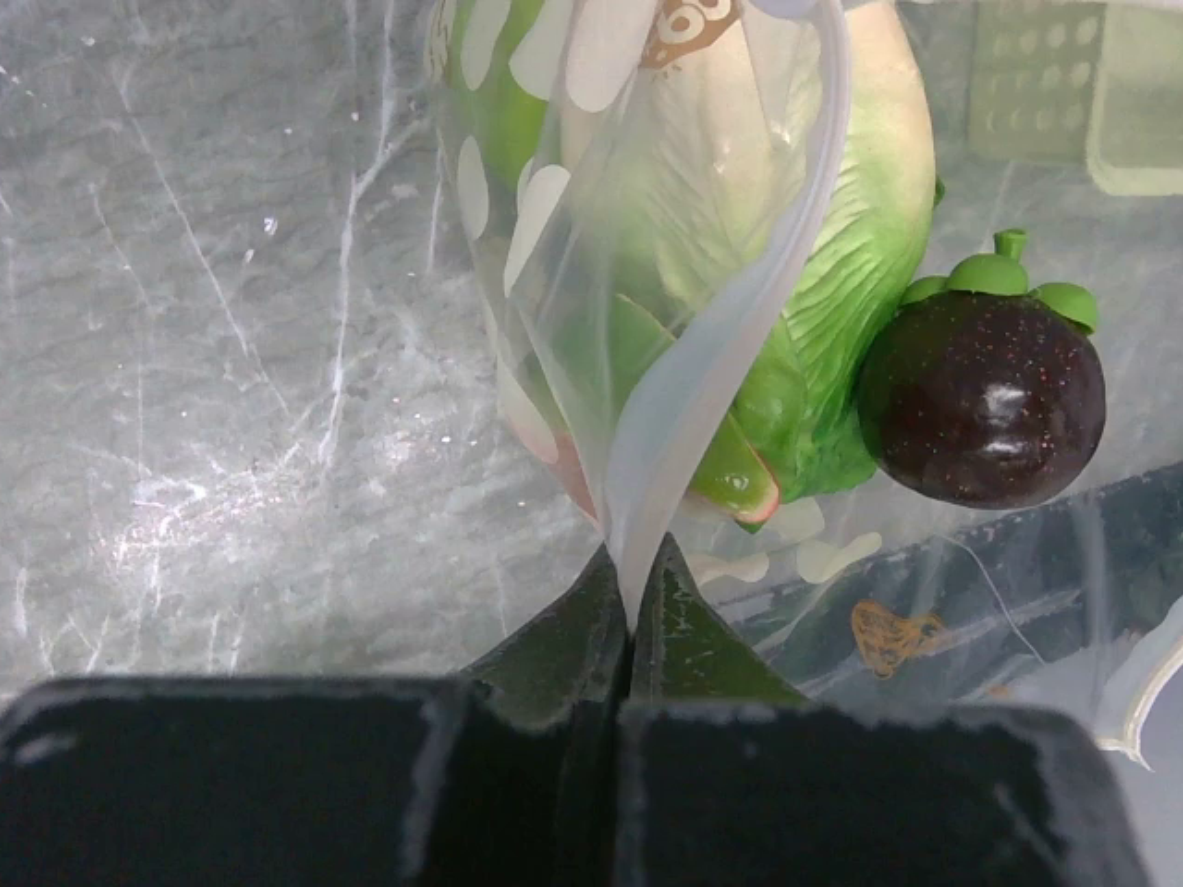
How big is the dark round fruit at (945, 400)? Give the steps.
Actual size ≈ 6.3 cm
Edges: (856, 400), (1104, 400)
Size in the image = 1104 − 856 = 248 px
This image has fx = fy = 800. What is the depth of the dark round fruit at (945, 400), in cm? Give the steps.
Depth = focal length × actual size ÷ size in the image = 800 × 6.3 ÷ 248 = 20.3 cm
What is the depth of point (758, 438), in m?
0.208
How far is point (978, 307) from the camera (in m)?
0.205
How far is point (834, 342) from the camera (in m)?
0.210
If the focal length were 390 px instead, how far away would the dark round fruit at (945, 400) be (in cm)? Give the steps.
Depth = focal length × actual size ÷ size in the image = 390 × 6.3 ÷ 248 = 9.9 cm
